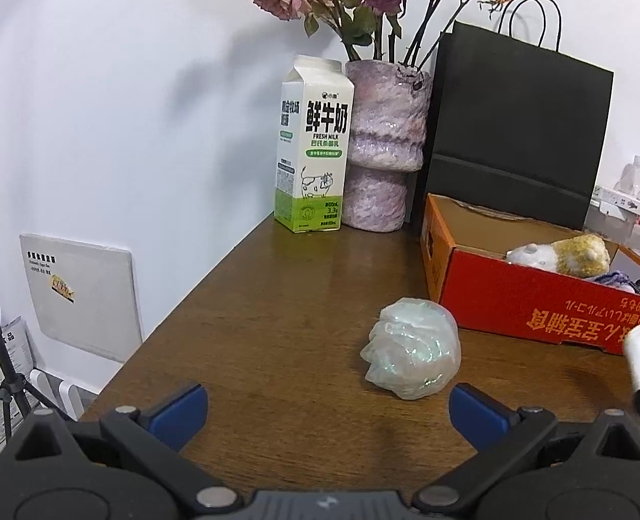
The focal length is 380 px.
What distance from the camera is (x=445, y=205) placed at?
0.490 m

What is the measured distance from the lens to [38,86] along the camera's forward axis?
64.4 cm

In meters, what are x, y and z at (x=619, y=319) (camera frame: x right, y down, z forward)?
(0.283, 0.049, 0.274)

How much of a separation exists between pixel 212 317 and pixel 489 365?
22.2cm

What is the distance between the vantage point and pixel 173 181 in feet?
2.236

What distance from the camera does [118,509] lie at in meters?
0.047

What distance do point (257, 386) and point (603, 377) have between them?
0.294 metres

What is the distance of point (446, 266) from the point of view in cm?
29.6

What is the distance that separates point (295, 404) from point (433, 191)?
0.373 meters

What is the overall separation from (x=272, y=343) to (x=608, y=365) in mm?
310

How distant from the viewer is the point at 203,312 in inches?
11.75

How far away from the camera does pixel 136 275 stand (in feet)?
2.551

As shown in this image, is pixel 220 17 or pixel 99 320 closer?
pixel 220 17

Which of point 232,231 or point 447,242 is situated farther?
point 232,231

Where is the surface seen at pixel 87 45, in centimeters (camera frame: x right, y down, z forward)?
(-49.0, -46.7, 59.8)

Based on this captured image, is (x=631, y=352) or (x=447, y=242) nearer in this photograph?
(x=631, y=352)

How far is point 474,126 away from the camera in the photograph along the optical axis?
0.459m

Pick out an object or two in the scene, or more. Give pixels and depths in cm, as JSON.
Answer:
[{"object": "milk carton", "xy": [312, 144], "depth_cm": 45.5}, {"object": "black paper bag", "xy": [519, 146], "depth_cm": 45.4}]
